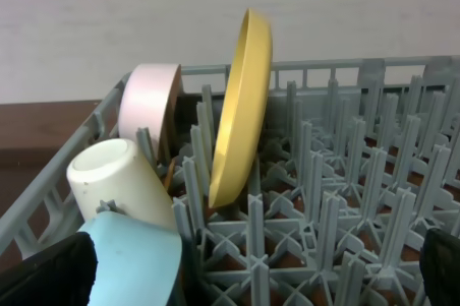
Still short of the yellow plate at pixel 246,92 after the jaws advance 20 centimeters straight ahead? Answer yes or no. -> no
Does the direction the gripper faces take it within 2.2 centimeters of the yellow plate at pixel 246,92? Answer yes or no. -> yes
